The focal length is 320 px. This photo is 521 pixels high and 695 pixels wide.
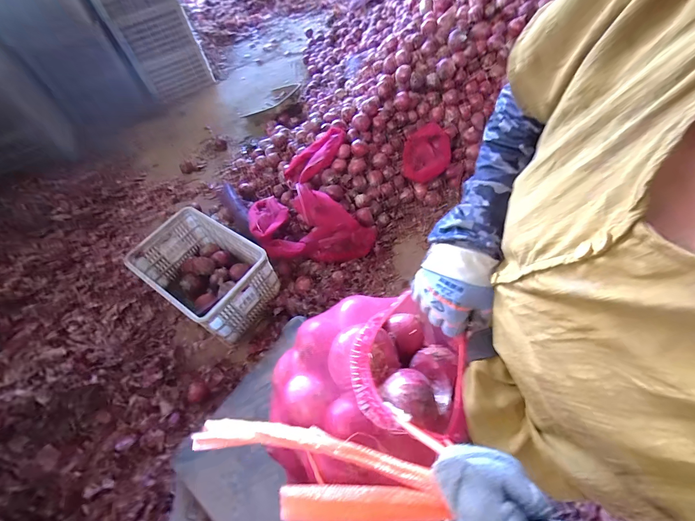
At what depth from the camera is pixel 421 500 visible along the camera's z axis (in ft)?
0.543

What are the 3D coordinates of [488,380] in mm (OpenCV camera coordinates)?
(159, 135, 358)

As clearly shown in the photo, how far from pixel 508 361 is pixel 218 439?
0.893 feet

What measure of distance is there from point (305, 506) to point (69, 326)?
176.5 cm

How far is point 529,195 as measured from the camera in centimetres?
27.4

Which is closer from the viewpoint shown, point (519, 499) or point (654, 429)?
point (519, 499)

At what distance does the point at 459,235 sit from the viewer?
36.1 centimetres

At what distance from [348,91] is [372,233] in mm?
1006

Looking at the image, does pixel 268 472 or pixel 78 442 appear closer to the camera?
pixel 268 472

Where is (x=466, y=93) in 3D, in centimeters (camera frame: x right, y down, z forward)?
(62.9, -88.1, 167.5)

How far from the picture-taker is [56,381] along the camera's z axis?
1222mm

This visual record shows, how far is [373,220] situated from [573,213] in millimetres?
1383

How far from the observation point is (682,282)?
0.481 feet

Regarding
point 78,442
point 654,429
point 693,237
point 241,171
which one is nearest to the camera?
point 693,237

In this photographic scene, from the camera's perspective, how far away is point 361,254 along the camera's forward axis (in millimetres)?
1542

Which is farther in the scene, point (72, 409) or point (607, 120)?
point (72, 409)

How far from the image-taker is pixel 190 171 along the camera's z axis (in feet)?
7.111

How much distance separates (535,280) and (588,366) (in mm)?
65

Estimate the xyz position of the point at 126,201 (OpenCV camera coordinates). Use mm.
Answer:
(-1465, -396, 2112)

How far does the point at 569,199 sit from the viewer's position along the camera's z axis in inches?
8.59

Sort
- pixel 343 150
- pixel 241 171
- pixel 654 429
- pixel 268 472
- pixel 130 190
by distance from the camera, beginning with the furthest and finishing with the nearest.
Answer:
pixel 130 190, pixel 241 171, pixel 343 150, pixel 268 472, pixel 654 429

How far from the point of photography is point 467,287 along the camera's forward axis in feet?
1.167

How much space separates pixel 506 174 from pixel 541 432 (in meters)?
0.264
